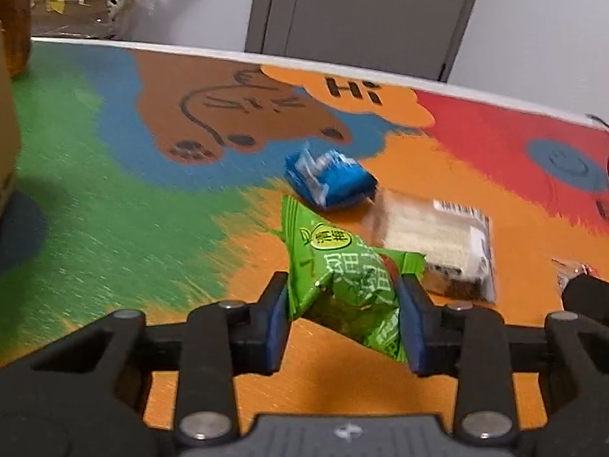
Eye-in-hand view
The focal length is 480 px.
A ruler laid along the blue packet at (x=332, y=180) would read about 0.054 meters.
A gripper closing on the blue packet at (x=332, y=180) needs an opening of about 0.036 meters.
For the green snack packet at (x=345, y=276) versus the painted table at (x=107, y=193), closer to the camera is the green snack packet.
